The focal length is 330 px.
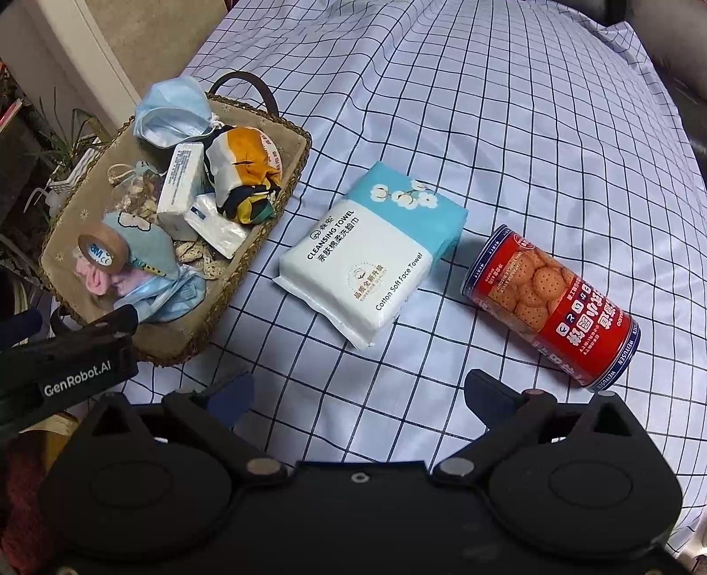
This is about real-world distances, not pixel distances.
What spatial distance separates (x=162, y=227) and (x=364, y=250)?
6.56 inches

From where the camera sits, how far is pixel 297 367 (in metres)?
0.274

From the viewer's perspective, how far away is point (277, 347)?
0.923 feet

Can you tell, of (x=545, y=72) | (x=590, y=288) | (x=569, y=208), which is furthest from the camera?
(x=545, y=72)

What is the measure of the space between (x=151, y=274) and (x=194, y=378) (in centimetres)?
10.3

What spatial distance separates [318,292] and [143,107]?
0.789 feet

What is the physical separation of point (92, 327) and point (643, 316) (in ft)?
1.445

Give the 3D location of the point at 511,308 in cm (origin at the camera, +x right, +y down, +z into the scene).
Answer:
(11.7, 1.2, 23.7)

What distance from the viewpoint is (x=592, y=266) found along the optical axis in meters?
0.276

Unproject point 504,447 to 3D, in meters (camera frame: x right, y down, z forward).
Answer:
(0.034, 0.036, 0.066)

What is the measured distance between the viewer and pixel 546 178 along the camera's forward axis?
31.5cm

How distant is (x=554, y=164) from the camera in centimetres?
31.6

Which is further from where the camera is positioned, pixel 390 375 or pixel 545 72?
pixel 545 72

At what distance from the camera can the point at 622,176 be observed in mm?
295

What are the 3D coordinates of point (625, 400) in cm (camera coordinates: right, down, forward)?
(24.8, 10.0, 22.3)

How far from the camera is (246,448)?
0.067 m

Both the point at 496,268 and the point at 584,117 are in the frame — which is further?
the point at 584,117

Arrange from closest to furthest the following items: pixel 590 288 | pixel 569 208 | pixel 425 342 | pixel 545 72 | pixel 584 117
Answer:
pixel 590 288, pixel 425 342, pixel 569 208, pixel 584 117, pixel 545 72

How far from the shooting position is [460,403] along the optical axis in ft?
0.829

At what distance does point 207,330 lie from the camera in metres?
0.208

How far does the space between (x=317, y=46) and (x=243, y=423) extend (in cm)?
48.2

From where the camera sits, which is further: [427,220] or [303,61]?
[303,61]

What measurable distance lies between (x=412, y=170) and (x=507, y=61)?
0.909 feet
